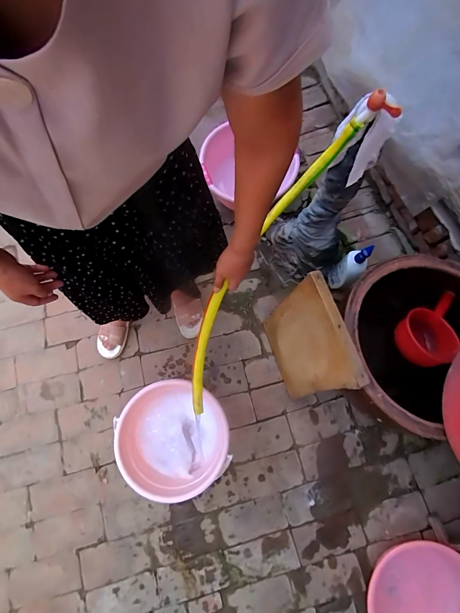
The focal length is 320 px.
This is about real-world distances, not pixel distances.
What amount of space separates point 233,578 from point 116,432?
69.4 cm

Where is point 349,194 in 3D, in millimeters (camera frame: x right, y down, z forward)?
(338, -316, 892)

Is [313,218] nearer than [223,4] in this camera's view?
No

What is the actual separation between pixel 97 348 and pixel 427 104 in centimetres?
153.5

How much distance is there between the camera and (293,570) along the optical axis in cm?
109.9

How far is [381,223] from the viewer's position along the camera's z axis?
143.4 centimetres

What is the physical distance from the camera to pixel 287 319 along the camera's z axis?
1.05 m

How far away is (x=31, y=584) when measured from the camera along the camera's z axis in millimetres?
1108

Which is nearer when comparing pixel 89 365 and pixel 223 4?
pixel 223 4

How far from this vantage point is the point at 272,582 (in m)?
1.09

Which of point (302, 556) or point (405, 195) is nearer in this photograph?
point (302, 556)

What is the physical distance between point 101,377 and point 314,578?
3.451ft

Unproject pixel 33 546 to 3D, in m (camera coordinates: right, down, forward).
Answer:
(-0.708, 0.865, 1.136)

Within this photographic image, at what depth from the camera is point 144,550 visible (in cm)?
111.8

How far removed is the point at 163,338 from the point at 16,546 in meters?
0.91

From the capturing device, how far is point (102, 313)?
969 mm

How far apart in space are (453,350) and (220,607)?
1.14 m

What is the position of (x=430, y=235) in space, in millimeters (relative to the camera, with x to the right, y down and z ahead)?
(782, -276, 1231)

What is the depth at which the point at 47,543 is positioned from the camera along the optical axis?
1133mm

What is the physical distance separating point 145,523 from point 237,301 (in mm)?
892

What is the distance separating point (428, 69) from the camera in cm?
112.1
